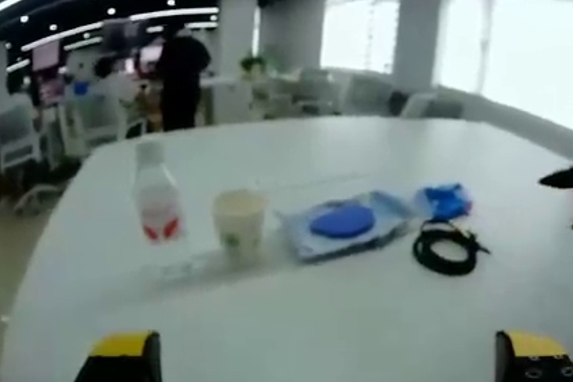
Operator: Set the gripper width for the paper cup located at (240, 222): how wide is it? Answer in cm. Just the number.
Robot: 5.8
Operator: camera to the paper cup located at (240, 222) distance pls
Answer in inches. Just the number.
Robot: 12.7
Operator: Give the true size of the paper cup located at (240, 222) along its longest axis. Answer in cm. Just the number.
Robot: 9.4
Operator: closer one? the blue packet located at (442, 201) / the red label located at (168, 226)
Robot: red label
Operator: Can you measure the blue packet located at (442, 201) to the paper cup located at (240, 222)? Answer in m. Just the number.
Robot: 0.395
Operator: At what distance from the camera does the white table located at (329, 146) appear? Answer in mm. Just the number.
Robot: 838
